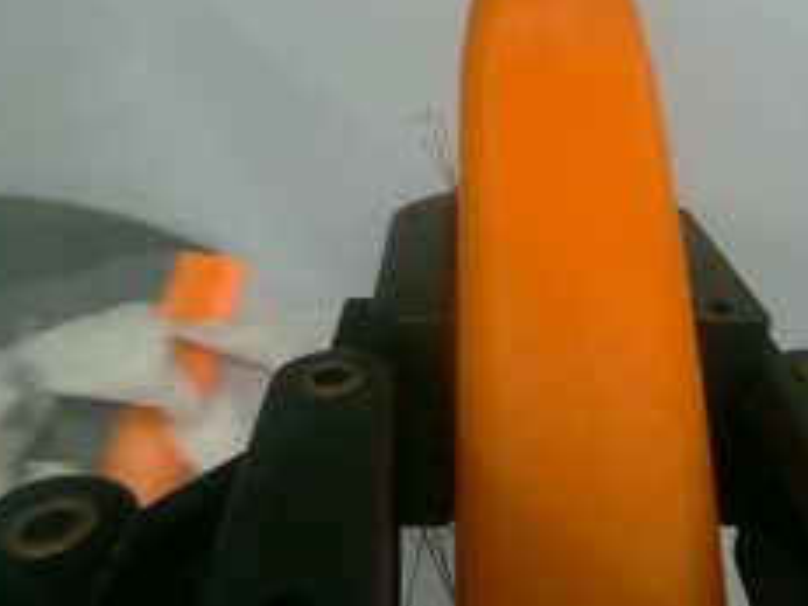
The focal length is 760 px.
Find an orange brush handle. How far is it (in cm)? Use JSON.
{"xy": [589, 551], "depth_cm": 6.5}
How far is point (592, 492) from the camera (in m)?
0.067
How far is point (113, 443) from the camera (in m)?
0.183
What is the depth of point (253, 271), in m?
0.207
